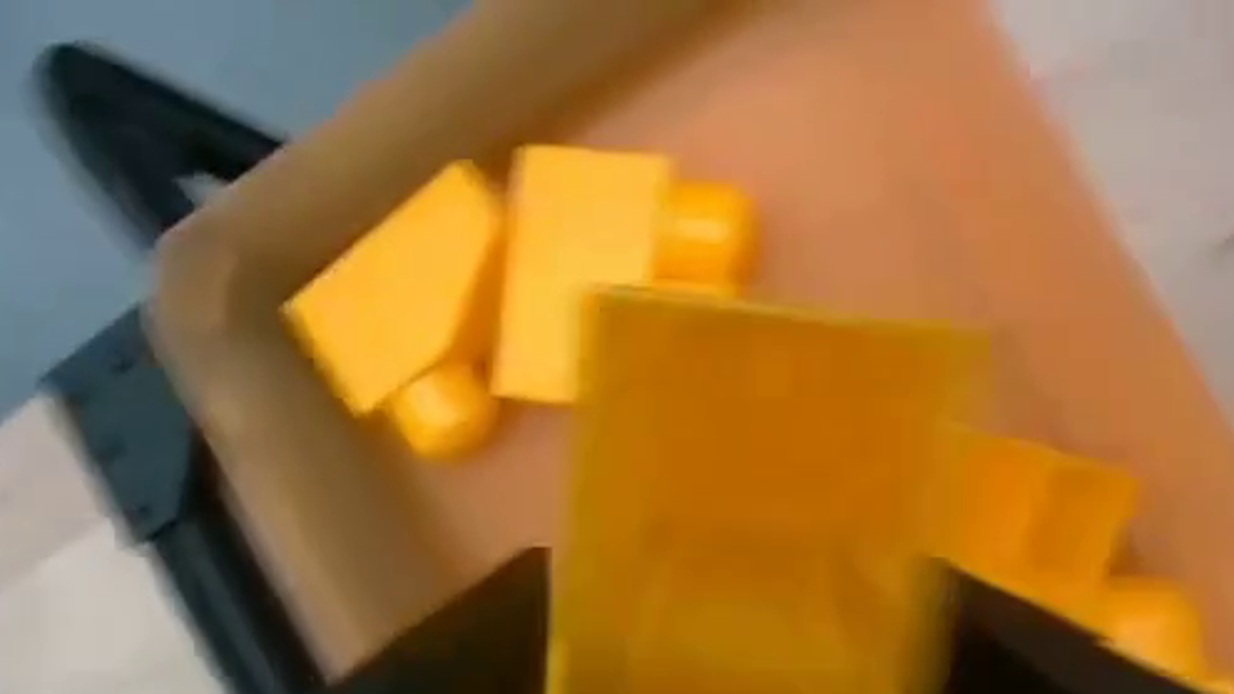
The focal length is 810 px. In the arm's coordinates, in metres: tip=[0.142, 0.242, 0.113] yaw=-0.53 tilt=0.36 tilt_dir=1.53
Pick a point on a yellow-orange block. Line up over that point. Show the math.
Yellow-orange block: pixel (755, 473)
Going straight down, the gripper lands at: (712, 595)
Gap right in the picture: about 0.006 m
Gap up in the picture: about 0.019 m
Picture right, in the arm's axes = (cos(yaw), sin(yaw)) = (cos(-0.53), sin(-0.53)) = (0.863, -0.506)
Picture up, in the arm's axes = (-sin(yaw), cos(yaw)) = (0.506, 0.863)
Move = gap right * picture right + gap up * picture up = 0.006 * (0.863, -0.506) + 0.019 * (0.506, 0.863) = (0.015, 0.013) m
New position = tip + move = (0.142, 0.242) + (0.015, 0.013) = (0.157, 0.255) m
Length of the move = sqrt(0.015^2 + 0.013^2) = 0.01985 m
Already lined up (within 0.02 m)? 0.01985 < 0.02, so yes
